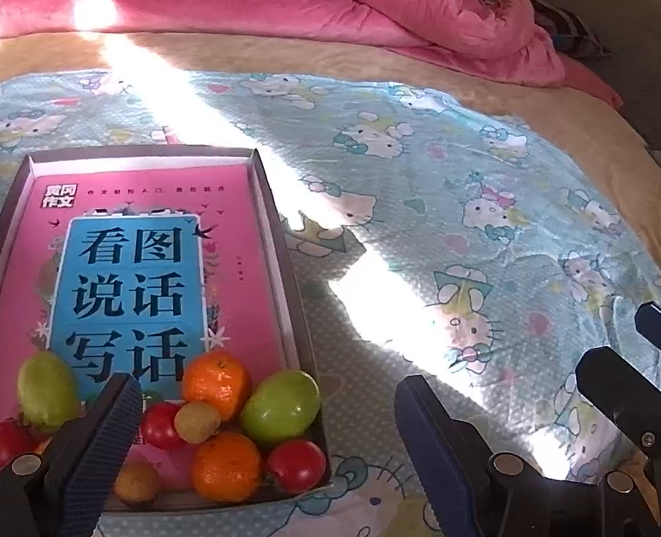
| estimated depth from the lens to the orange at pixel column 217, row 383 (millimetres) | 218 |
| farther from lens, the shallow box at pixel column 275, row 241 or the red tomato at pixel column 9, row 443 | shallow box |
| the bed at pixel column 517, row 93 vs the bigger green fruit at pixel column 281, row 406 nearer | bigger green fruit |
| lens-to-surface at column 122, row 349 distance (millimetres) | 247 |
